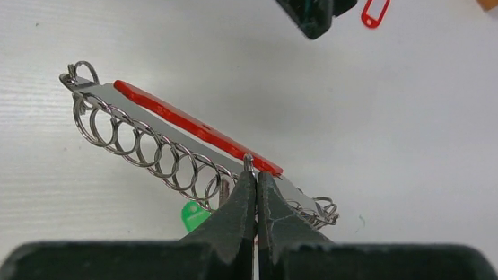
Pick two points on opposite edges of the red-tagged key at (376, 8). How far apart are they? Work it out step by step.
True size ≈ 2.3 cm
Opposite edges: (366, 3), (385, 13)
Size in pixels = sqrt((385 - 366)^2 + (13 - 3)^2) = 21 px
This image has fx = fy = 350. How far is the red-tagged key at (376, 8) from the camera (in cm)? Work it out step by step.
Distance = focal length * true size / size in pixels = 350 * 2.3 / 21 = 38.3 cm
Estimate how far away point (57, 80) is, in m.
0.263
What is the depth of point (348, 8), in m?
0.176
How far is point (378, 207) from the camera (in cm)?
32.6
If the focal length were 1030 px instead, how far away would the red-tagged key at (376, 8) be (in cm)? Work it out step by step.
Distance = focal length * true size / size in pixels = 1030 * 2.3 / 21 = 112.8 cm
